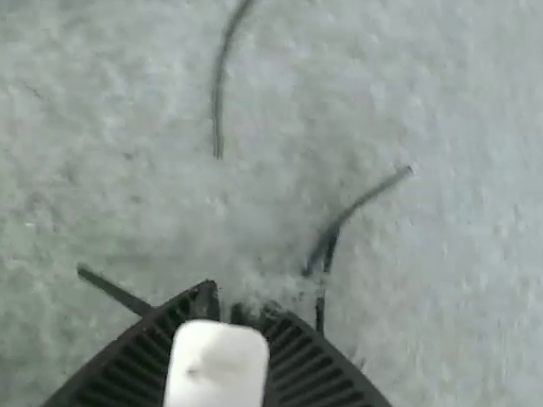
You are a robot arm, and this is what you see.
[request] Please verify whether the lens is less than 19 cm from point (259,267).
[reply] no
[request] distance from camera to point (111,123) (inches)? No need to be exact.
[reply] 10
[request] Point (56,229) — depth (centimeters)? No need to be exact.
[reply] 23
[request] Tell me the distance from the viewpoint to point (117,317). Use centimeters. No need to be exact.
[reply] 25
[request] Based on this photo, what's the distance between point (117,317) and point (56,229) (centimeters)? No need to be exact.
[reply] 6
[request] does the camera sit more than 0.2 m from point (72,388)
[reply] no
